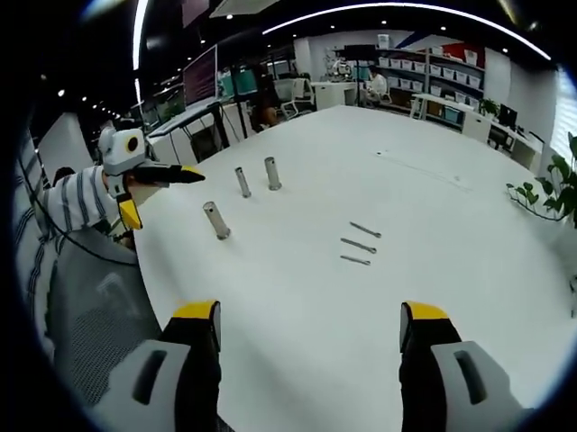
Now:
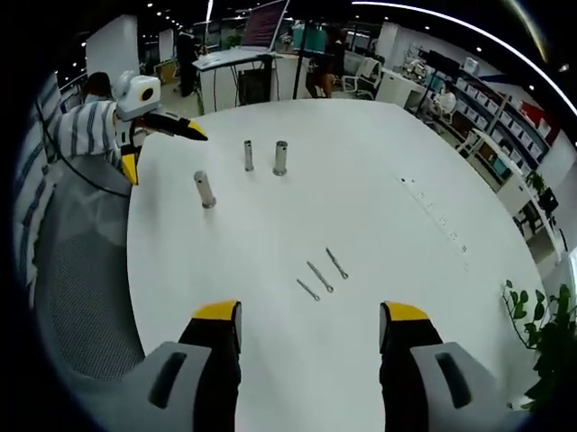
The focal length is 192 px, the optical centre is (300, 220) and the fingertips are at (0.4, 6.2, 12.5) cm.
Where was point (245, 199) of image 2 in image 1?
[257, 217]
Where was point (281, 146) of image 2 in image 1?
[270, 160]
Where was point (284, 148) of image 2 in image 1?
[272, 161]
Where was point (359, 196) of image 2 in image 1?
[352, 178]
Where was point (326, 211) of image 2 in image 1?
[332, 198]
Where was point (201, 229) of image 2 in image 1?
[226, 256]
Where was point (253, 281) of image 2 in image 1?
[302, 275]
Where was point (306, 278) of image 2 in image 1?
[348, 252]
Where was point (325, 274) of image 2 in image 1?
[362, 241]
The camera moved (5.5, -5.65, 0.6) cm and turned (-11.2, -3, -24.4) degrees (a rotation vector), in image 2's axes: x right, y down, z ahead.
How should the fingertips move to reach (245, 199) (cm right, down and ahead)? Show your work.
Match in image 1: (257, 217)
Lens distortion: small
Without the rotation = (257, 217) rotated by (11.2, 3, 24.4) degrees = (279, 164)
Shift in y = 164 - 199 = -35 px
Pixels from centre = 164 - 220 = -56 px
Depth = (focal length · move down - pixels from centre · move ahead) / shift = (192 · (-5.65) - (-56) · 0.6) / (-35) = (-1084.8 - (-33.6)) / (-35) = -1051.2 / (-35) = 30.0 cm
Right of the camera ≈ -8.9 cm
Down from the camera ≈ -3.5 cm
From the fingertips = (right, down, depth) - fingertips = (-8.9, -3.5, 30.0) - (0.4, 6.2, 12.5) = (-9.3, -9.7, 17.5) cm
Between the fingers? no
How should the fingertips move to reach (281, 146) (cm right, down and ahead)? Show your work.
Match in image 1: (270, 160)
Lens distortion: small
Without the rotation = (270, 160) rotated by (11.2, 3, 24.4) degrees = (316, 111)
Shift in x = 316 - 281 = 35 px
Pixels from centre = 316 - 300 = 16 px
Depth = (focal length · move right - pixels from centre · move ahead) / shift = (192 · 5.5 - 16 · 0.6) / 35 = (1056 - 9.6) / 35 = 1046.4 / 35 = 29.9 cm
Right of the camera ≈ -3.2 cm
Down from the camera ≈ -12.4 cm
From the fingertips = (right, down, depth) - fingertips = (-3.2, -12.4, 29.9) - (0.4, 6.2, 12.5) = (-3.6, -18.6, 17.4) cm
Between the fingers? no
